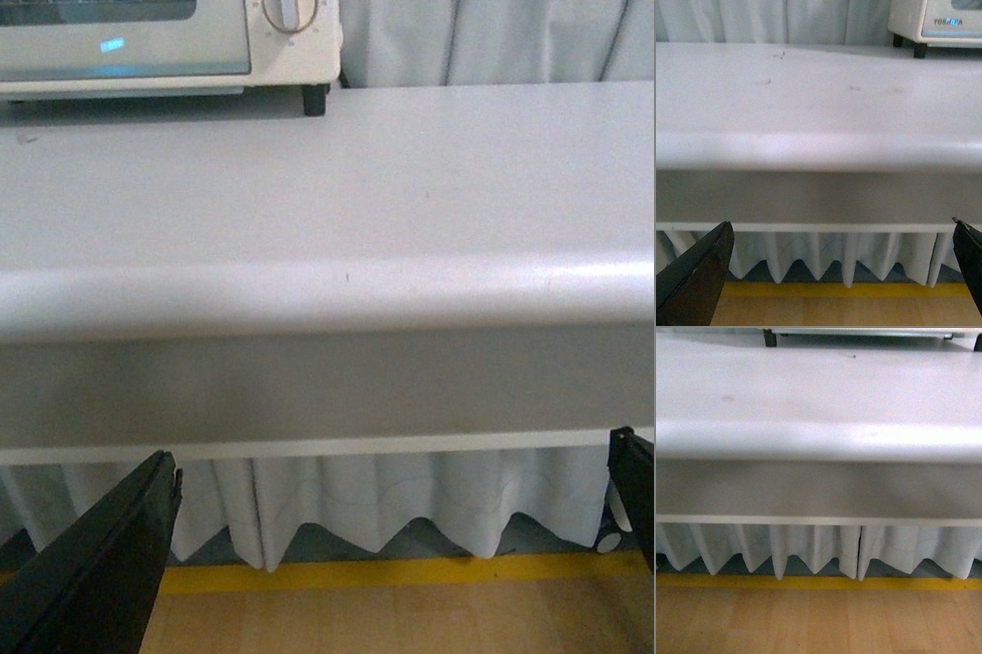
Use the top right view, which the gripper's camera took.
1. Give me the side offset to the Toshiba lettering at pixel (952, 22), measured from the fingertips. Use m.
Right 0.195 m.
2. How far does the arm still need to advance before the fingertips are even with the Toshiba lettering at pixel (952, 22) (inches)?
14.5 in.
